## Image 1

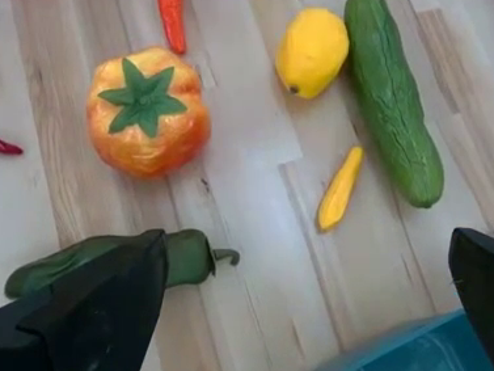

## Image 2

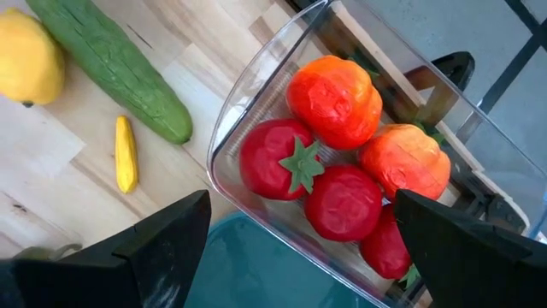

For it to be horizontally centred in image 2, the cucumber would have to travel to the right.
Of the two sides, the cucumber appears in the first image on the right.
